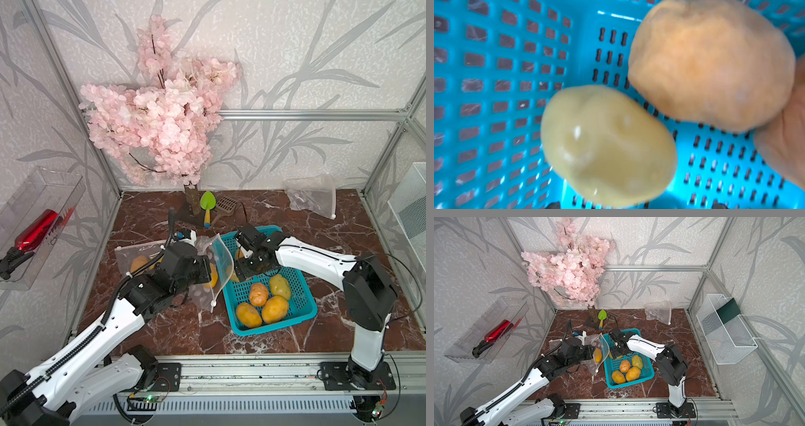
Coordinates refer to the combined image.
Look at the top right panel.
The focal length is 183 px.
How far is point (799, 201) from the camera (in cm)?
14.2
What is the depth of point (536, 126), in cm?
12.5
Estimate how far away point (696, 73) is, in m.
0.085
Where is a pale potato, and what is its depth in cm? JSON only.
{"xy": [606, 145], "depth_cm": 10.3}
